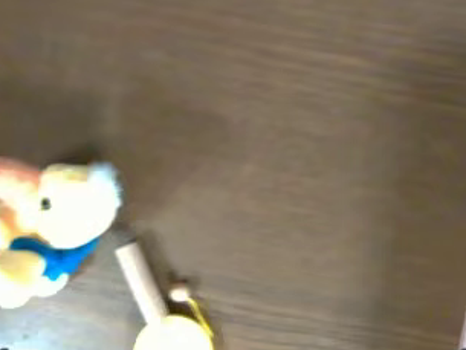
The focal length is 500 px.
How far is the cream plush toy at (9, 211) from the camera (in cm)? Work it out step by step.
True size ≈ 8.1 cm
Edge pixels: (4, 306), (13, 159)
Size in pixels = √((13 − 4)² + (306 − 159)²) = 147 px
Depth = focal length × true size / size in pixels = 500 × 8.1 / 147 = 27.6 cm
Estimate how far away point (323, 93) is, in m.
0.298
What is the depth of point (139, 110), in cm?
32.6
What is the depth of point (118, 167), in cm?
33.4
